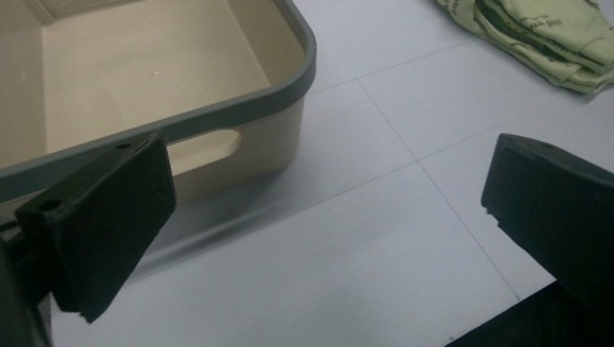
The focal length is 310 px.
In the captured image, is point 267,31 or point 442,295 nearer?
point 442,295

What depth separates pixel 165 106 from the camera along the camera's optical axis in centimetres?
24.5

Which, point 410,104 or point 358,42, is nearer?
point 410,104

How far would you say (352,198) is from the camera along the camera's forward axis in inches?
8.37

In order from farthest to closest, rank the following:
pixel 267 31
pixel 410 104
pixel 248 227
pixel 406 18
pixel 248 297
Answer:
pixel 406 18 → pixel 410 104 → pixel 267 31 → pixel 248 227 → pixel 248 297

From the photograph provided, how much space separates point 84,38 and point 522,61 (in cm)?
40.1

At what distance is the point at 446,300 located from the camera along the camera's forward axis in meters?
0.18

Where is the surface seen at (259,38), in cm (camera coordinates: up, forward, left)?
(10.8, 25.1, 3.6)

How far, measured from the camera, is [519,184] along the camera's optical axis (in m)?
0.08

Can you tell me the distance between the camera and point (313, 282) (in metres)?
0.18

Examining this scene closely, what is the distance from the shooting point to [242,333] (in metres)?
0.17

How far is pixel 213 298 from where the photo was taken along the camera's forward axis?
179 mm

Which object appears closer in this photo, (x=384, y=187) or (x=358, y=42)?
(x=384, y=187)

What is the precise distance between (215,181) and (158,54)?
0.16 meters

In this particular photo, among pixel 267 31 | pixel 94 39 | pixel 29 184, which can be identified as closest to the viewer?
pixel 29 184

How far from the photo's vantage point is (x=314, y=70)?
15.9 cm

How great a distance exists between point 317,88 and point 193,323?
191mm

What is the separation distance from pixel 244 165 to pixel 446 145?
15.3cm

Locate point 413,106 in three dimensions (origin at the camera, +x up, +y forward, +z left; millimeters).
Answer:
(54, 255, -88)

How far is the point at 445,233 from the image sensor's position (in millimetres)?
203

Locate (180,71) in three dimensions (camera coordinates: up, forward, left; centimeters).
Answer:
(8.6, 26.4, 10.6)

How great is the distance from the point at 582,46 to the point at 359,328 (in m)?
0.28

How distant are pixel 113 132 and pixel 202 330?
0.16m
